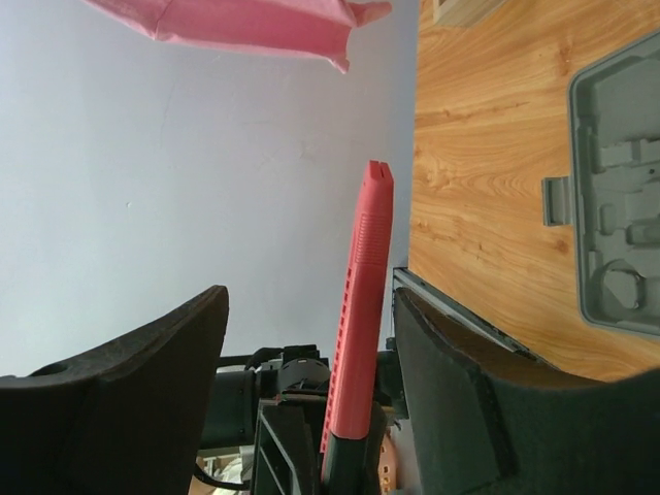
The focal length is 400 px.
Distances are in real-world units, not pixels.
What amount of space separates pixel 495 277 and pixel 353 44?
1.492ft

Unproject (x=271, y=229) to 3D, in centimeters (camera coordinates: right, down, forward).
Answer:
(-9.8, -2.7, 71.6)

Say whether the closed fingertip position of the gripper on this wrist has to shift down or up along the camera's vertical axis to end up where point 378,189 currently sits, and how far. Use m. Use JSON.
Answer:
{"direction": "up", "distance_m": 0.039}

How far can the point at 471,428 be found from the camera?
71mm

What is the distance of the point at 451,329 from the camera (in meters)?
0.102

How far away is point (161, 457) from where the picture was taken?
0.090m

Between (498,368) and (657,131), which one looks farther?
(657,131)

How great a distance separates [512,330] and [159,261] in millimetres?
555

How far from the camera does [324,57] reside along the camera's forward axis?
38.6 centimetres

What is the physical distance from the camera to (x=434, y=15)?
477mm

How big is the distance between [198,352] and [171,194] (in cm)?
60.8

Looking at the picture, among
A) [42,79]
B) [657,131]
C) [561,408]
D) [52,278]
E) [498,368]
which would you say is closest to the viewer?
[561,408]

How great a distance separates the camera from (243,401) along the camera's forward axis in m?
0.294

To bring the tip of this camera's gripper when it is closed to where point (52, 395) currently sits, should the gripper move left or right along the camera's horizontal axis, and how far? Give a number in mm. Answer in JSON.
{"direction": "left", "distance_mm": 31}

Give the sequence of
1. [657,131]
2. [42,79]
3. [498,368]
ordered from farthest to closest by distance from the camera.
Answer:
[42,79]
[657,131]
[498,368]

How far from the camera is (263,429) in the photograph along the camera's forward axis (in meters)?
0.212

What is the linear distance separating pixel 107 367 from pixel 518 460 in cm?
7.2

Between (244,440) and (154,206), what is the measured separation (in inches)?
19.06

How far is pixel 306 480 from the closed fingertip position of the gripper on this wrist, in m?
0.082

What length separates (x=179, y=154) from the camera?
25.90 inches

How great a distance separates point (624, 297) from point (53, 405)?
35.3cm

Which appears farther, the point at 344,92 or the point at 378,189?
the point at 344,92

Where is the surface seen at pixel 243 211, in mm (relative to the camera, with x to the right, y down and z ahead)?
(-145, -57, 699)

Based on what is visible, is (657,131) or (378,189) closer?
(378,189)

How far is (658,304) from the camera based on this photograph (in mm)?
274

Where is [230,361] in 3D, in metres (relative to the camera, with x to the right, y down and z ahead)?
(-0.137, 0.165, 0.567)

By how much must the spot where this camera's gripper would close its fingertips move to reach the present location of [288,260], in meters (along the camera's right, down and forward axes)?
(-0.064, 0.009, 0.585)
